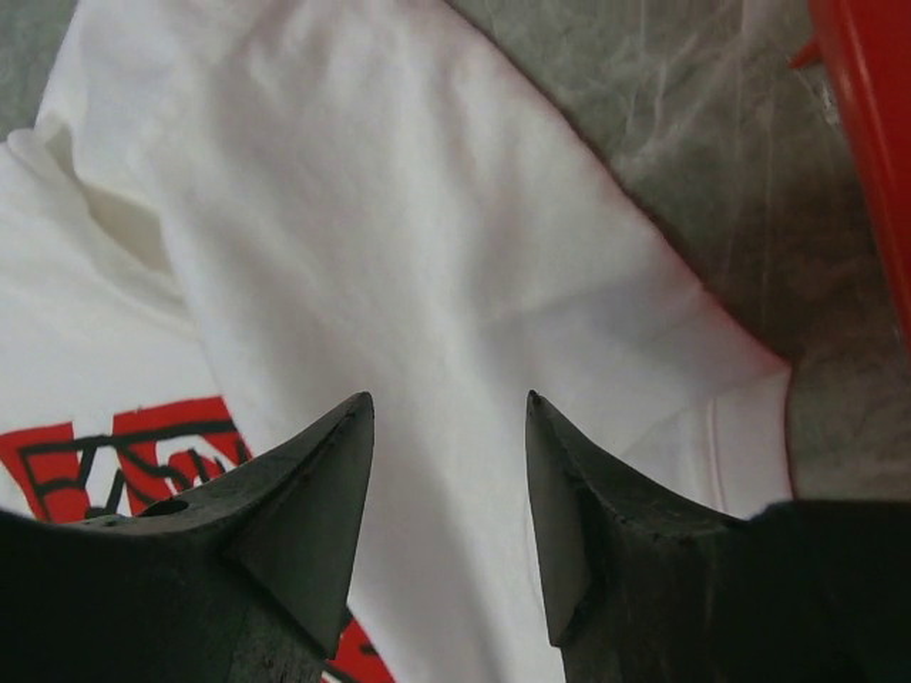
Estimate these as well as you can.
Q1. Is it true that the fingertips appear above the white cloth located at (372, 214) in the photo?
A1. no

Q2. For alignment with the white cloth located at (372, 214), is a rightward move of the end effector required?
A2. no

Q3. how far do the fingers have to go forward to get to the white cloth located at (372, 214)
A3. about 7.2 centimetres

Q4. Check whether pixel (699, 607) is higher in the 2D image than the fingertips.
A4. no

